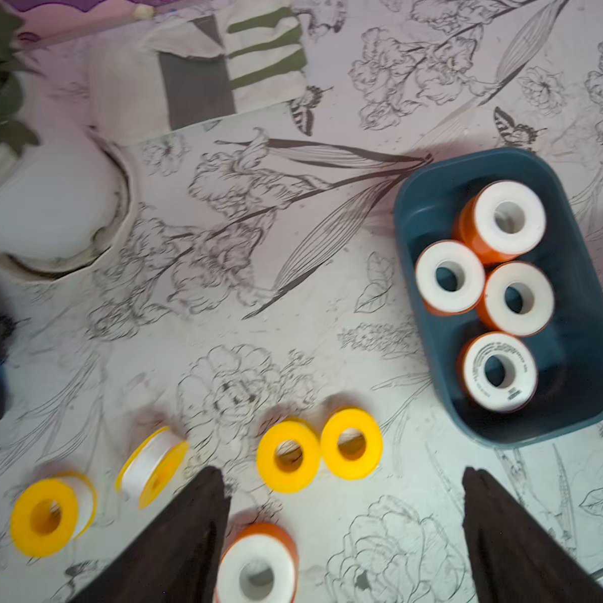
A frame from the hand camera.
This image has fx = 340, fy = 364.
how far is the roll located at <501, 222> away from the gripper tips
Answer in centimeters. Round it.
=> 31
